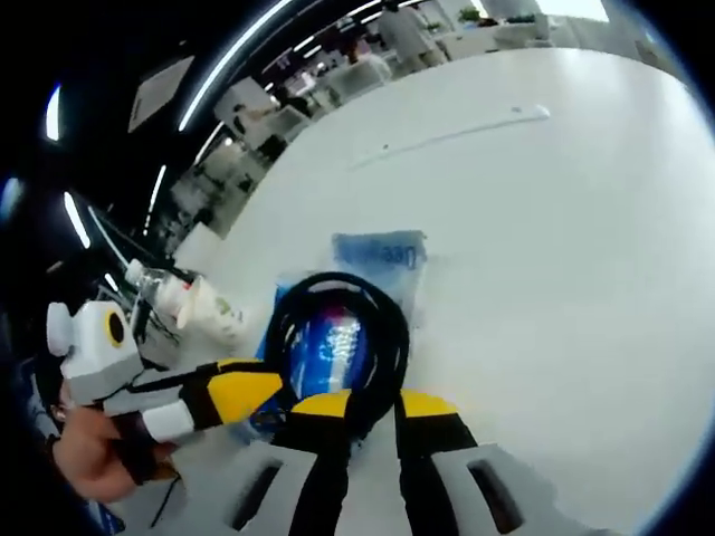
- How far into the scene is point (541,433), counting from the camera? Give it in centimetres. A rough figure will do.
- 8 cm
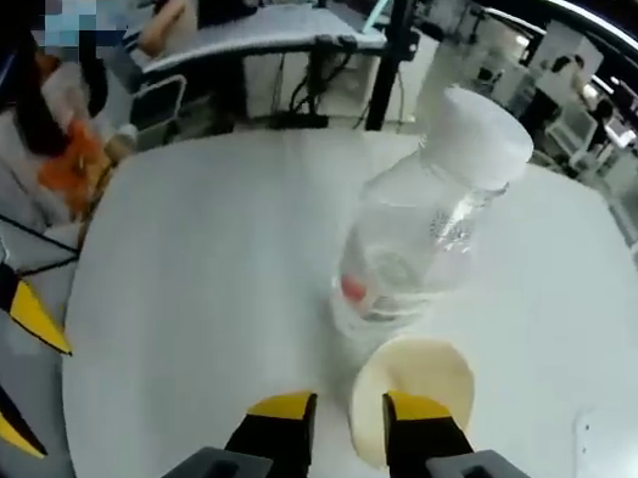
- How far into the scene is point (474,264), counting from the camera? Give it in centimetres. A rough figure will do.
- 24 cm
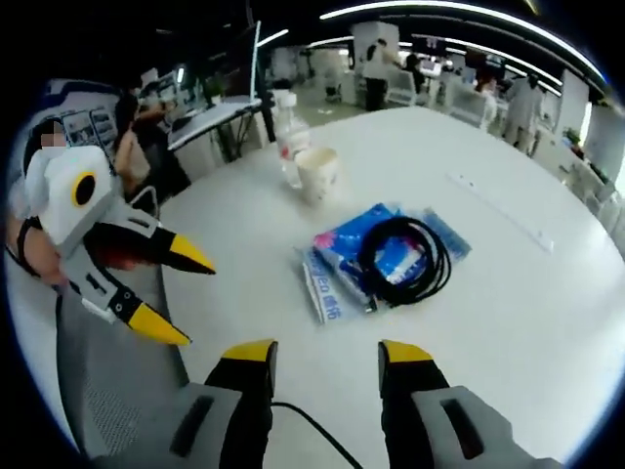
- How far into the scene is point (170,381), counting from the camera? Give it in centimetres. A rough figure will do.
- 17 cm
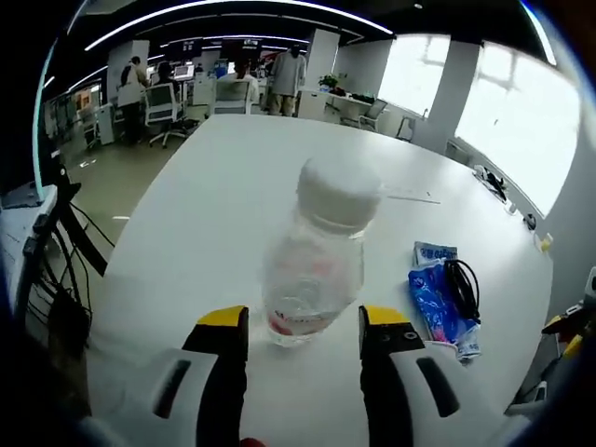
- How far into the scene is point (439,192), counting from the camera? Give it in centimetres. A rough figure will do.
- 54 cm
